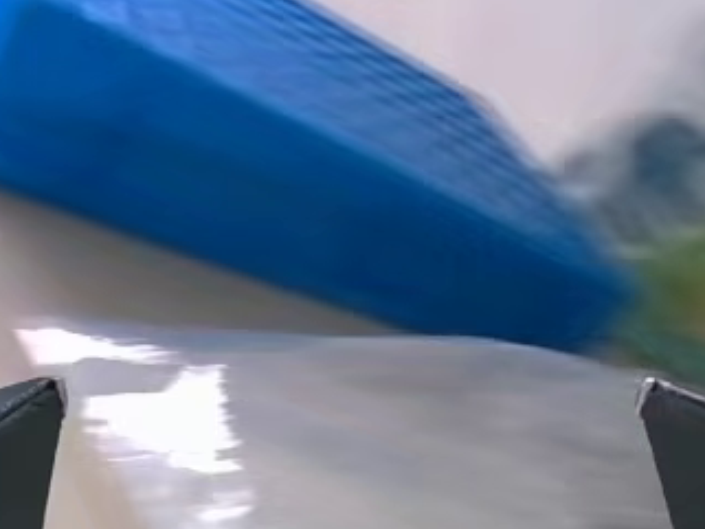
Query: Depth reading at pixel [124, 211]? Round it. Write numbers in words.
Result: Twenty-six centimetres
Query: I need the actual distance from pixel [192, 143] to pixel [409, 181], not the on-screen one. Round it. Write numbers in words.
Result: Seven centimetres
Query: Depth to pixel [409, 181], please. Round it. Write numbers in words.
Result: Twenty-nine centimetres
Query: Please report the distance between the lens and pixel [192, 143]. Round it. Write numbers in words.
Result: Twenty-six centimetres
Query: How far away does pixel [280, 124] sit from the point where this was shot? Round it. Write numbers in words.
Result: Twenty-seven centimetres
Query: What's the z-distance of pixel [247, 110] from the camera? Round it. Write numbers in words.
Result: Twenty-six centimetres
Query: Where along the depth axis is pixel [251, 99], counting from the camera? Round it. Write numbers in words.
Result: Twenty-six centimetres
